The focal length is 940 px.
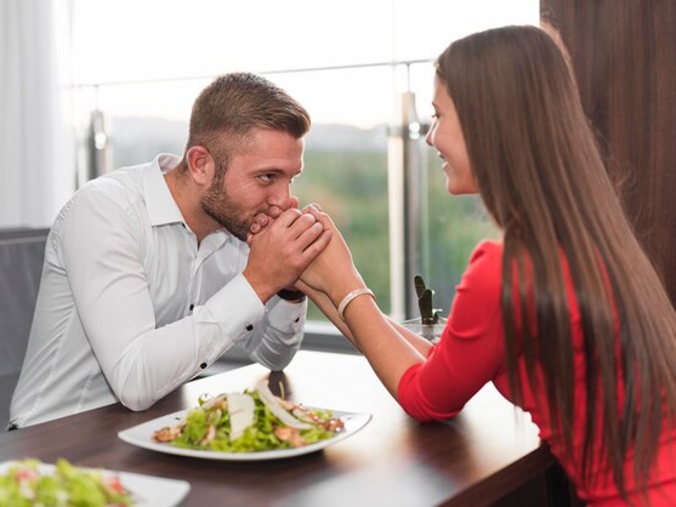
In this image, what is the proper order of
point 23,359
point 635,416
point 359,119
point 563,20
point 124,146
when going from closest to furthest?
point 635,416 → point 563,20 → point 23,359 → point 359,119 → point 124,146

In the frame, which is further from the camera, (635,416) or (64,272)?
(64,272)

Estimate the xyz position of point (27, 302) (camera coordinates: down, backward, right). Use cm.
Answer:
(12, -237, -78)

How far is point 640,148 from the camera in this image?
1.89 meters

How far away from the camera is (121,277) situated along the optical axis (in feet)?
5.77

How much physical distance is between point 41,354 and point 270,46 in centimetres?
192

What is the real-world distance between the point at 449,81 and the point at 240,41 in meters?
2.50

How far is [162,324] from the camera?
205 centimetres

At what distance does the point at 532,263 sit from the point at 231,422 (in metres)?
0.47

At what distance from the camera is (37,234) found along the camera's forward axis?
8.24ft

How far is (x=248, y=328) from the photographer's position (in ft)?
5.77

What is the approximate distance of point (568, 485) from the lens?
167 centimetres

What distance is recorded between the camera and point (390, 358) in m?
1.50

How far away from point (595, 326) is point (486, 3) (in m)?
2.05

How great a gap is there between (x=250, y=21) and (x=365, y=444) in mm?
2596

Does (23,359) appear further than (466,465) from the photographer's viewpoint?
Yes

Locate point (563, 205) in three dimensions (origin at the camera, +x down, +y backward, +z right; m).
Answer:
(-0.06, -1.25, 0.30)

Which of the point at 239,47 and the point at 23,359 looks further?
the point at 239,47

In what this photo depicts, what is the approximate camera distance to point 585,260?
1225 millimetres

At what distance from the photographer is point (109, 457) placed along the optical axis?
4.32ft

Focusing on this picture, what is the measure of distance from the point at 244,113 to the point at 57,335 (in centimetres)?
62

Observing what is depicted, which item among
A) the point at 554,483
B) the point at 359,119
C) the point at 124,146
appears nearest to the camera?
the point at 554,483

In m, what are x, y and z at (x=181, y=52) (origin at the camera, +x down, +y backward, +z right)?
(-0.82, -3.87, -0.64)
